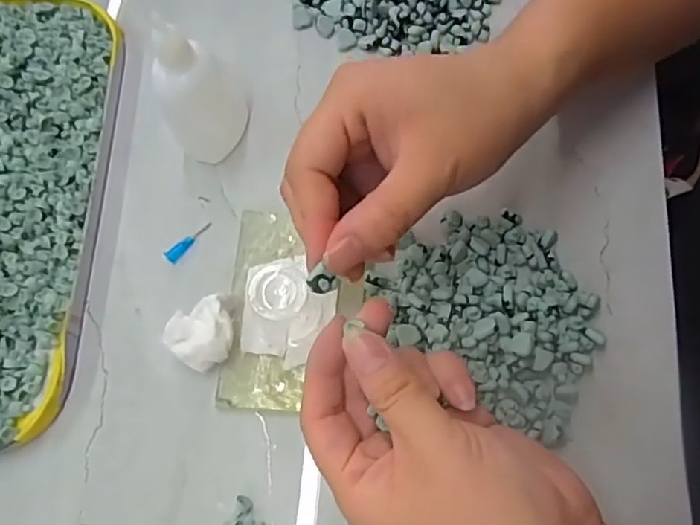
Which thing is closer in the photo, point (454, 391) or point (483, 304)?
point (454, 391)

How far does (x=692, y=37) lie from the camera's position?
1.019ft

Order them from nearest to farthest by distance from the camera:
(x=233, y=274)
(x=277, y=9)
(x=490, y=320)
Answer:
(x=490, y=320) → (x=233, y=274) → (x=277, y=9)

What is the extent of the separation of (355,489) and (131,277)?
179mm

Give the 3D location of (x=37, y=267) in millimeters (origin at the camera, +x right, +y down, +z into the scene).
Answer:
(-166, 3, 314)

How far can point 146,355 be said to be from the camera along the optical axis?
0.30 meters

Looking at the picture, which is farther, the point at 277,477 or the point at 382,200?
the point at 277,477

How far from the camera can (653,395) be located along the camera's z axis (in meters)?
0.26

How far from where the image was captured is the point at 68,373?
29.8cm

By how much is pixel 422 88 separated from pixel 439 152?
2.5 centimetres

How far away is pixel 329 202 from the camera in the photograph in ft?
0.73

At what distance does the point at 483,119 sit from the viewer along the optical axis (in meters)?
0.22

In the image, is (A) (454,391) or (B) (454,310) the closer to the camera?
(A) (454,391)

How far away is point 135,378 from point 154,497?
0.06 meters

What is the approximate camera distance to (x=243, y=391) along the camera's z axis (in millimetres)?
288

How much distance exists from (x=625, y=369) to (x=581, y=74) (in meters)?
0.14

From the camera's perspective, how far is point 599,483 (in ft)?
0.86

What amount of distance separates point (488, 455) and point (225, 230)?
19.7 centimetres

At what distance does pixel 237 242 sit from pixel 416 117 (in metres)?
0.14

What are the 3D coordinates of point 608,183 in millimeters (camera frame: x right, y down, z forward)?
(141, -43, 314)

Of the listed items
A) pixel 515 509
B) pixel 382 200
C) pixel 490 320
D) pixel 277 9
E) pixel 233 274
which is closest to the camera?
pixel 515 509

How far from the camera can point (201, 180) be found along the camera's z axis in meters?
0.34

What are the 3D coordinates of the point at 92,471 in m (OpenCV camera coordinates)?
(-0.127, 0.104, 0.286)
